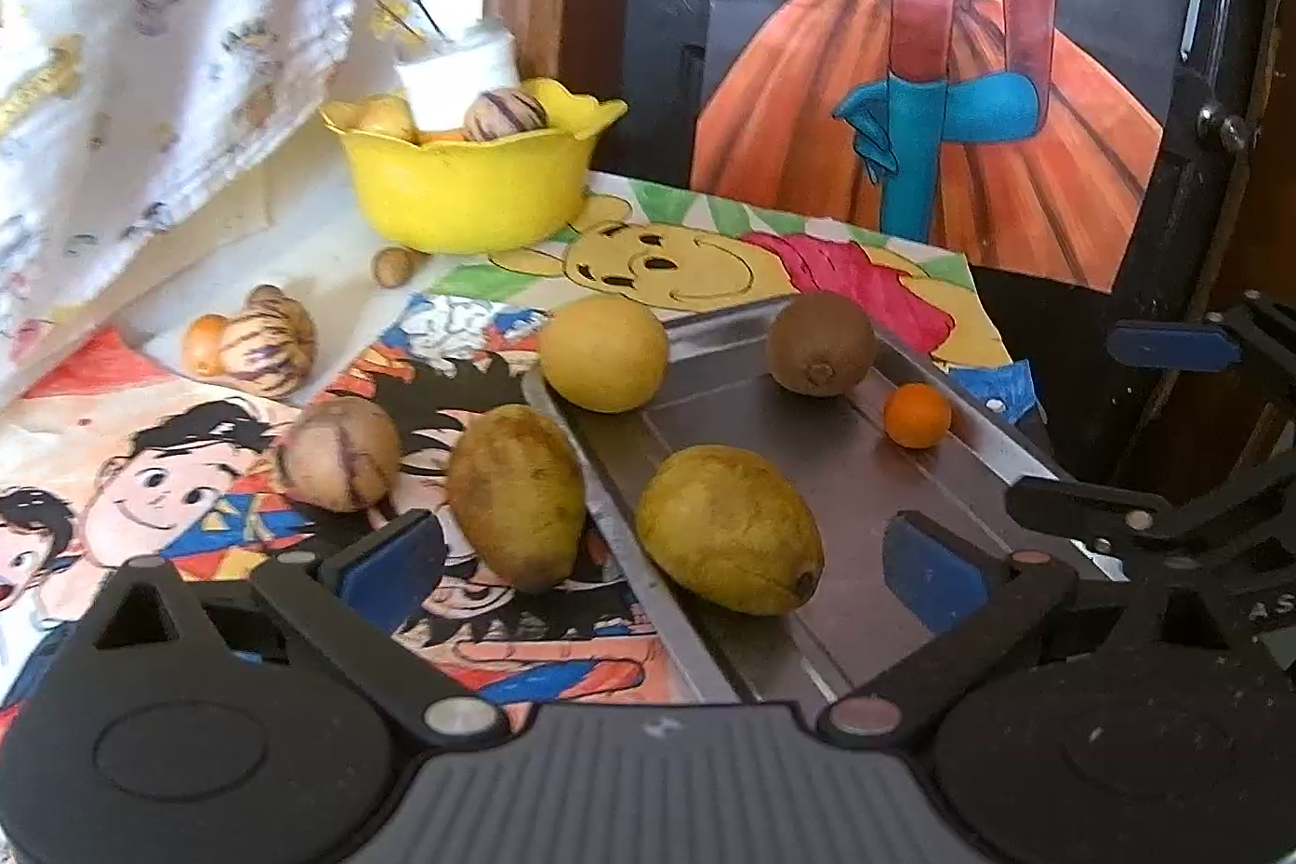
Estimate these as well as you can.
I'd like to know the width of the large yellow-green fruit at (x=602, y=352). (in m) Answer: 0.060
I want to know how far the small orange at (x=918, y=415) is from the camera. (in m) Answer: 0.309
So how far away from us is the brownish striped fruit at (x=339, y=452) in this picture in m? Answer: 0.241
